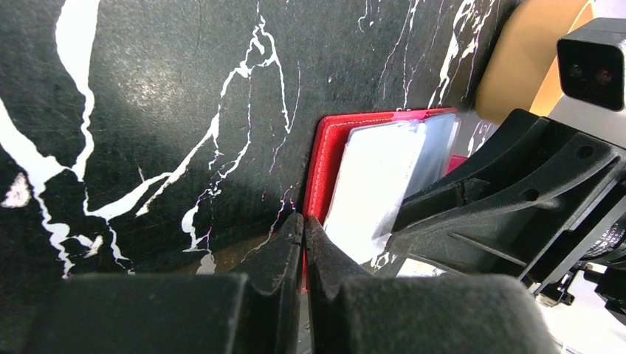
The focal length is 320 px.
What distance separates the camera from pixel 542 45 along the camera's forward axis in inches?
8.58

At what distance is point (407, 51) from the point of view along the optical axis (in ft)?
0.52

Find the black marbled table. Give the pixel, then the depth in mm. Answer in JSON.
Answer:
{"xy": [148, 110], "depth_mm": 79}

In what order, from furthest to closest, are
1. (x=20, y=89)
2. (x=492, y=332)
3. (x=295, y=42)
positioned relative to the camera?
(x=295, y=42)
(x=20, y=89)
(x=492, y=332)

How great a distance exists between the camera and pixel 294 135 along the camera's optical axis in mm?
124

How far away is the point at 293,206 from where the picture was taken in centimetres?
14.5

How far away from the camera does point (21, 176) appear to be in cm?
6.6

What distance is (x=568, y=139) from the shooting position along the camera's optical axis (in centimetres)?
18.1

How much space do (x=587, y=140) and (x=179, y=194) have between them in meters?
0.20

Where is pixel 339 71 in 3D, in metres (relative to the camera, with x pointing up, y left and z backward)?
(0.043, -0.013, -0.127)

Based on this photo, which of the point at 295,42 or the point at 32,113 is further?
the point at 295,42

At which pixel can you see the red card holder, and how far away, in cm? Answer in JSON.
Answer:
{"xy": [325, 158], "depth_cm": 14.0}

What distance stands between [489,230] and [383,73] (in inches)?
4.34

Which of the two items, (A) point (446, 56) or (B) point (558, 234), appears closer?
(B) point (558, 234)

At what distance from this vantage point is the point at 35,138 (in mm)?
65

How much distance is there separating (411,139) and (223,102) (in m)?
0.13

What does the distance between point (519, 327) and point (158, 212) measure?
9.1cm

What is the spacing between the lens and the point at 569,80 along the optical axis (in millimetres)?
200

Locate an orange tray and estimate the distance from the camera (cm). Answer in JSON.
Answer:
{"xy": [517, 60], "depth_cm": 22.9}

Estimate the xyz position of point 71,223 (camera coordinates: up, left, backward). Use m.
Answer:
(-0.011, 0.058, -0.078)

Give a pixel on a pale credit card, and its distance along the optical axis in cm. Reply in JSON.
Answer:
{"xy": [373, 185], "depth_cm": 17.2}
